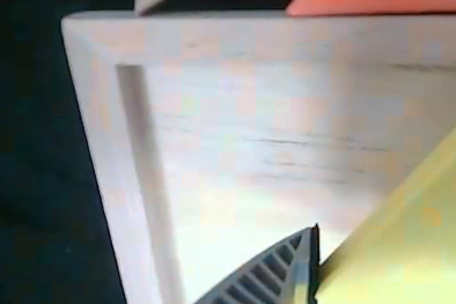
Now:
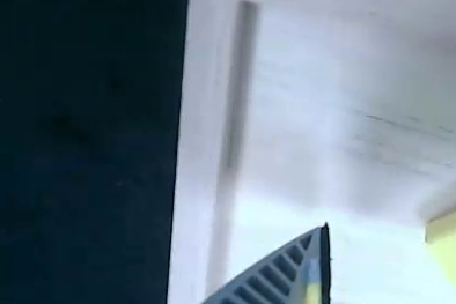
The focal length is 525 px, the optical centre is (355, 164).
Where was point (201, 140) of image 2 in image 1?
[124, 196]
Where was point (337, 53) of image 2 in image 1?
[223, 92]
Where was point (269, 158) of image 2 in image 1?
[190, 199]
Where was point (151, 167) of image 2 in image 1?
[87, 228]
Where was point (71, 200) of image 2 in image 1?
[26, 273]
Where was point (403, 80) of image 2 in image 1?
[291, 103]
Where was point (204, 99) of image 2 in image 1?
[115, 159]
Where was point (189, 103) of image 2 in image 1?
[102, 165]
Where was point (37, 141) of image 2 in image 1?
out of view
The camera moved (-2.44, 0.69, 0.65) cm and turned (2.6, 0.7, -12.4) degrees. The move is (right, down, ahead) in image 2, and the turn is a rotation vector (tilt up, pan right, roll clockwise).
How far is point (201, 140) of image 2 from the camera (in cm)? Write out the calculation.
In image 1: (124, 196)
Lens distortion: small
Corrected for the turn = (124, 196) rotated by (-2.6, -0.7, 12.4) degrees = (112, 169)
Shift in x = 112 - 201 = -89 px
Pixels from centre = 112 - 355 = -243 px
Depth = (focal length * move right - pixels from centre * move ahead) / shift = (525 * (-2.44) - (-243) * 0.65) / (-89) = (-1281 - (-157.95)) / (-89) = -1123.05 / (-89) = 12.6 cm
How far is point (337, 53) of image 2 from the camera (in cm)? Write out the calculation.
In image 1: (223, 92)
Lens distortion: small
Corrected for the turn = (223, 92) rotated by (-2.6, -0.7, 12.4) degrees = (233, 89)
Shift in x = 233 - 337 = -104 px
Pixels from centre = 233 - 355 = -122 px
Depth = (focal length * move right - pixels from centre * move ahead) / shift = (525 * (-2.44) - (-122) * 0.65) / (-104) = (-1281 - (-79.3)) / (-104) = -1201.7 / (-104) = 11.6 cm
